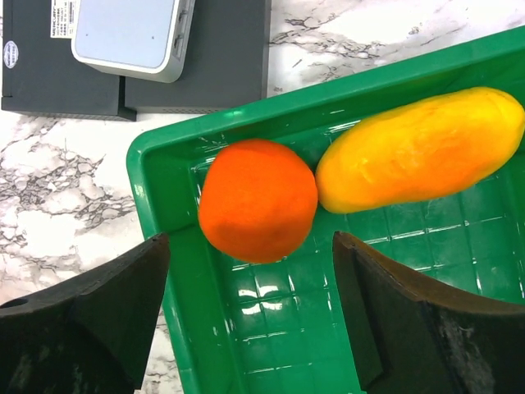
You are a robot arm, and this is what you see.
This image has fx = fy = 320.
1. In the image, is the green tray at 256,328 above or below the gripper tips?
Below
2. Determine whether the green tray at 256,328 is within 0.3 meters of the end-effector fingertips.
Yes
